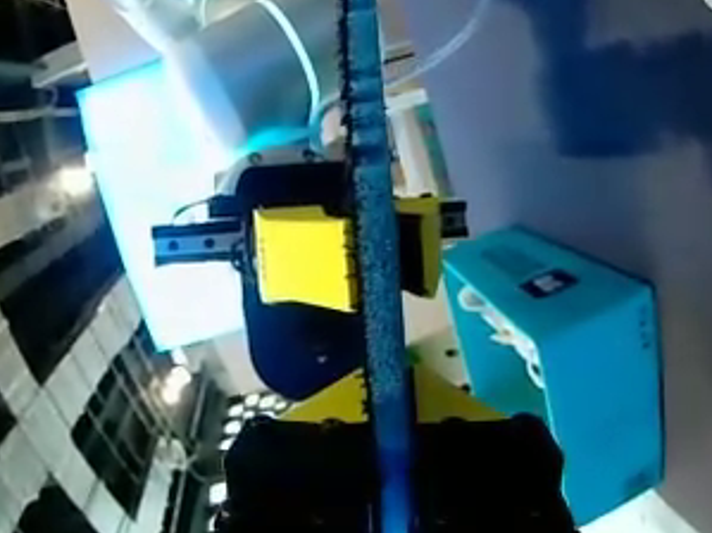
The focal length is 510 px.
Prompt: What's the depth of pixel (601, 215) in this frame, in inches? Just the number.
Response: 19.7

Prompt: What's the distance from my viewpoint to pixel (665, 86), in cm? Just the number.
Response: 32.1

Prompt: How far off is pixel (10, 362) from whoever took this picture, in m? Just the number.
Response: 4.438

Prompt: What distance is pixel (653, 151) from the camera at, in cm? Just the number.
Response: 36.9

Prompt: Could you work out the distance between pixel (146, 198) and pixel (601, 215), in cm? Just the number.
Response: 156.2

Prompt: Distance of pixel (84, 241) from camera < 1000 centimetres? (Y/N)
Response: Y.

